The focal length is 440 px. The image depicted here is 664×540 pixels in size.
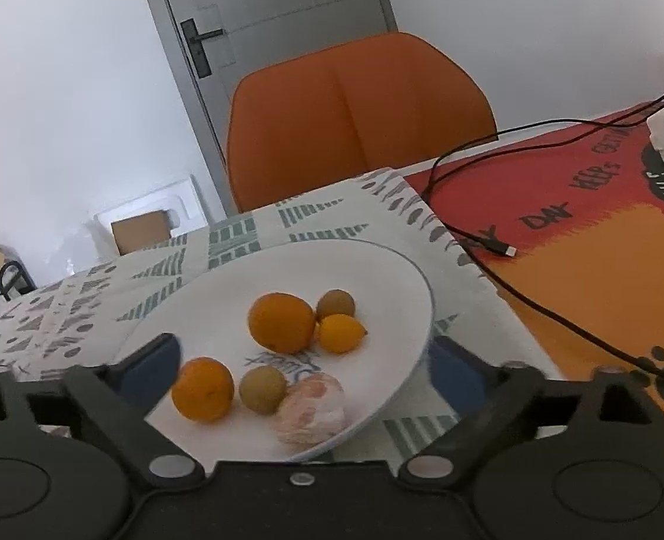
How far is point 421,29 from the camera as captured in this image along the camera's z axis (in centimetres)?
135.7

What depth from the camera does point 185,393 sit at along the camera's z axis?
23.3 centimetres

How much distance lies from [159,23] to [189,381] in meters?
1.595

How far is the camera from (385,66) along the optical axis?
742mm

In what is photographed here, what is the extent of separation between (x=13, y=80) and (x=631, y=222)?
77.68 inches

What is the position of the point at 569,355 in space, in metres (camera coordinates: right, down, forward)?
(0.136, 0.051, 0.223)

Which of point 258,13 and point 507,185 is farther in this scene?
point 258,13

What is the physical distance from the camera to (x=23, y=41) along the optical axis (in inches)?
49.45

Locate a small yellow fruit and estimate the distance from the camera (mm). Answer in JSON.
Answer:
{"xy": [339, 333], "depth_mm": 262}

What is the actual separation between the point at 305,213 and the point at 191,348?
23.3 cm

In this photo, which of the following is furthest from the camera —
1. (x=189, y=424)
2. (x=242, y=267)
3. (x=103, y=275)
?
(x=103, y=275)

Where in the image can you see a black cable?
[569,325]

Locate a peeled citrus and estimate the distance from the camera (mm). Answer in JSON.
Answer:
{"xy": [310, 408], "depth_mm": 188}

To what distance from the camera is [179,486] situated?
0.053m

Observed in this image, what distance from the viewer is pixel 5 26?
1.200 m

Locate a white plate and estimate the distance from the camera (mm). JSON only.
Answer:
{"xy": [407, 294], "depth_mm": 259}

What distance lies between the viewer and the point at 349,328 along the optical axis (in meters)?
0.263

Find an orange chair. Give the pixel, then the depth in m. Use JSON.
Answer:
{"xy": [354, 109], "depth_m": 0.764}

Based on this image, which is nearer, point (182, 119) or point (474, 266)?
point (474, 266)

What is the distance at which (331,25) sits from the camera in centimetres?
150.0

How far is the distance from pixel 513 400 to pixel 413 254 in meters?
0.267

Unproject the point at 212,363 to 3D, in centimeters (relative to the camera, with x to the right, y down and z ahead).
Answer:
(-6.8, 5.4, 24.3)
